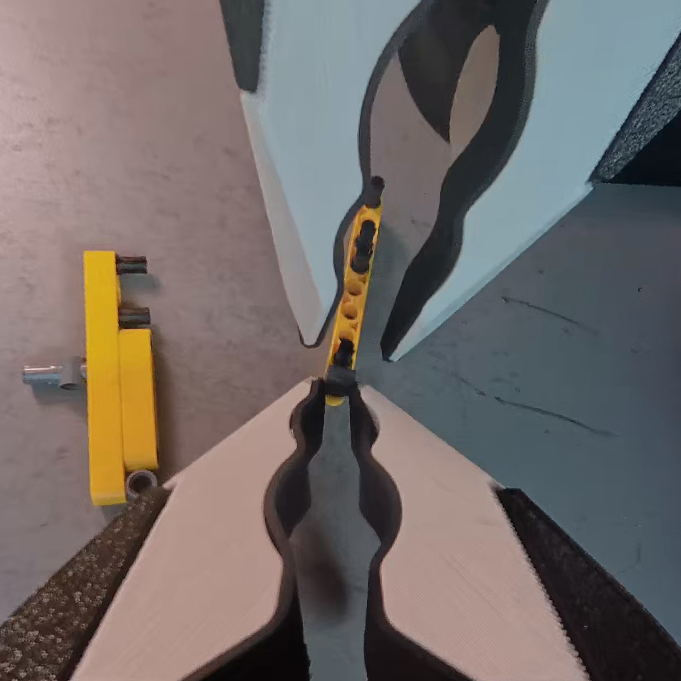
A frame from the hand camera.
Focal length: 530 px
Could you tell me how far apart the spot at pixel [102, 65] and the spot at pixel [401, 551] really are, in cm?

Looks like 18.3 cm.

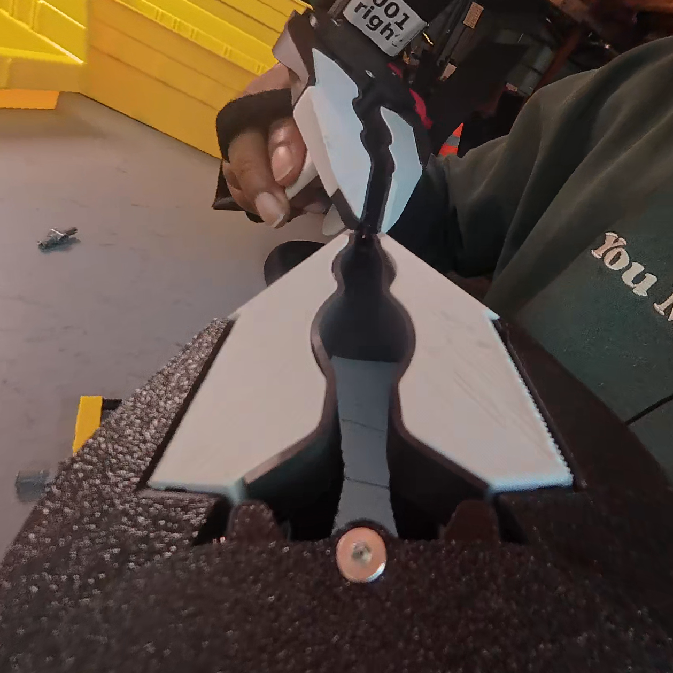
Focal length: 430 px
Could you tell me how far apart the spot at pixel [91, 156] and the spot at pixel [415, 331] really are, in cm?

Looks like 37.3 cm.

